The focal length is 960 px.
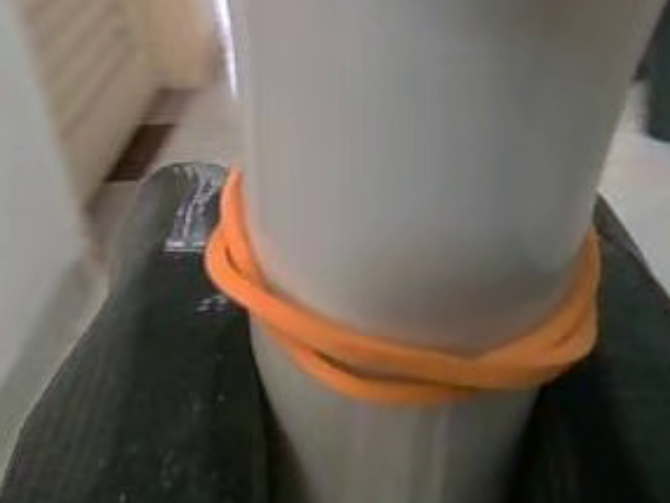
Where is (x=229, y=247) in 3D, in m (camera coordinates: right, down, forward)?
(-0.007, 0.000, 0.062)

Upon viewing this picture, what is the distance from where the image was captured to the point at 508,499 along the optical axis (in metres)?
0.075

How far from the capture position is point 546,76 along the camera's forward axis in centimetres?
6.8

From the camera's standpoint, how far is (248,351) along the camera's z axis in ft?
0.212

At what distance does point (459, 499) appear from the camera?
7.1 cm

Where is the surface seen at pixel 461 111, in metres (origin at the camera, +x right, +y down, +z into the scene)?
(0.009, -0.010, 0.068)

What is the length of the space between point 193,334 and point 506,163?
2.5 centimetres

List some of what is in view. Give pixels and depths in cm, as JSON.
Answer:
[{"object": "broom handle", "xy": [417, 172], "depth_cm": 6.8}]

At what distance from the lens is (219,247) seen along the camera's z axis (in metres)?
0.062

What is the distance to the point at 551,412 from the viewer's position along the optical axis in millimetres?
71

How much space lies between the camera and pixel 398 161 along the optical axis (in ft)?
0.224

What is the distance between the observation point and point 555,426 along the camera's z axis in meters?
0.070
